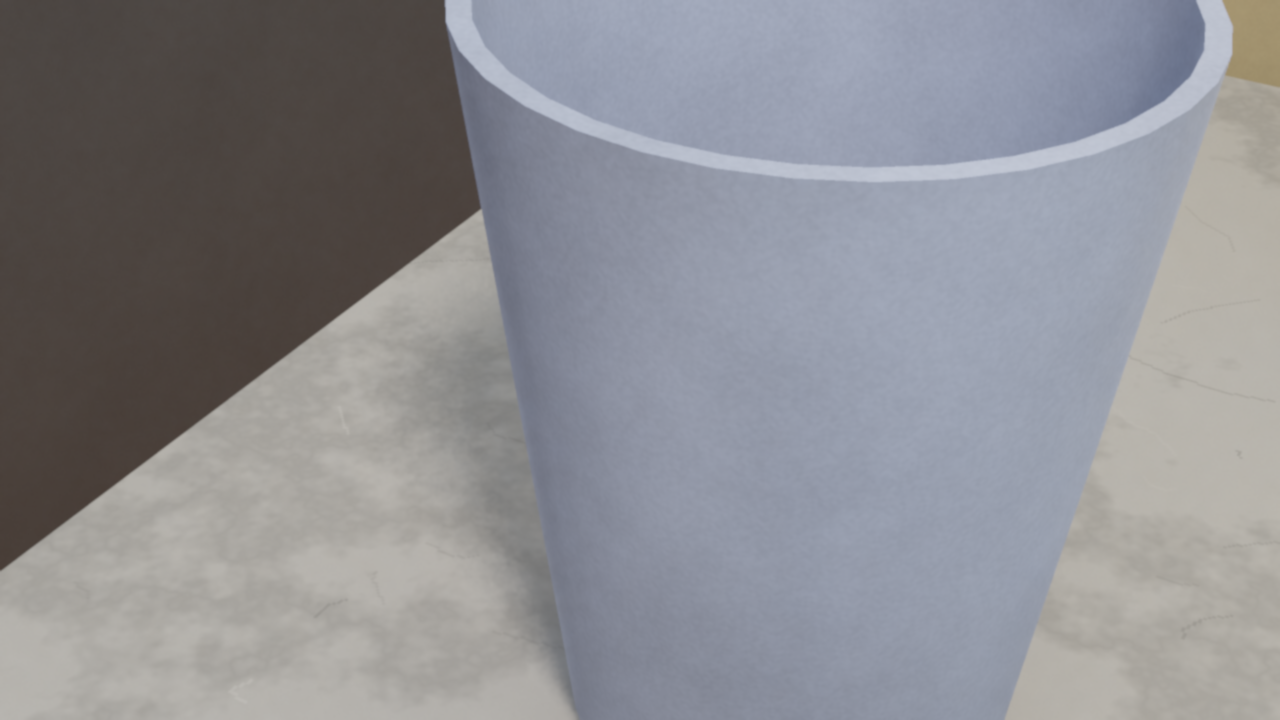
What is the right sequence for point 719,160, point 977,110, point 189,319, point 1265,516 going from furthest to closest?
1. point 189,319
2. point 1265,516
3. point 977,110
4. point 719,160

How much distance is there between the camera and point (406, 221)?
2.675 ft

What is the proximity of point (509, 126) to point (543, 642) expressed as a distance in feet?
0.365

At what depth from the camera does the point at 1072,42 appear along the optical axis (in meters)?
0.253

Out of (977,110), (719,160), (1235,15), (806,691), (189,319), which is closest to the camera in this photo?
(719,160)

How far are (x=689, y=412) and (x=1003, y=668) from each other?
2.70 inches

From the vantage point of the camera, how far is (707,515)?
223mm

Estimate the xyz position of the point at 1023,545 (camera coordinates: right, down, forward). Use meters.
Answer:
(0.047, 0.023, 0.235)

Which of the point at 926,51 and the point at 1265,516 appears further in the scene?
the point at 1265,516

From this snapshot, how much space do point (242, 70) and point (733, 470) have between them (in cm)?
51.3

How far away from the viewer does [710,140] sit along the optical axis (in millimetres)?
277

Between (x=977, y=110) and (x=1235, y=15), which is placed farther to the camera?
(x=1235, y=15)

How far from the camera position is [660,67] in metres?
0.269

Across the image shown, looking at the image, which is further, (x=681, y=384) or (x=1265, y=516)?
(x=1265, y=516)

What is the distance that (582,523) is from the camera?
0.240 meters

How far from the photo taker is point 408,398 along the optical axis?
34.9 cm

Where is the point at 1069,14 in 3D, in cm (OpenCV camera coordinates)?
(5.7, -4.6, 25.2)

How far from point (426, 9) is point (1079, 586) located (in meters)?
0.533

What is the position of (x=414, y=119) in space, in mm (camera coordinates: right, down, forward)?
(-94, -100, 798)

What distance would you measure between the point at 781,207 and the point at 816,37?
8.7cm

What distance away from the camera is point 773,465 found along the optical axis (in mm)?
215

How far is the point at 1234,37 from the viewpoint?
0.459 metres

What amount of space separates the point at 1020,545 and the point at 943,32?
0.076 metres
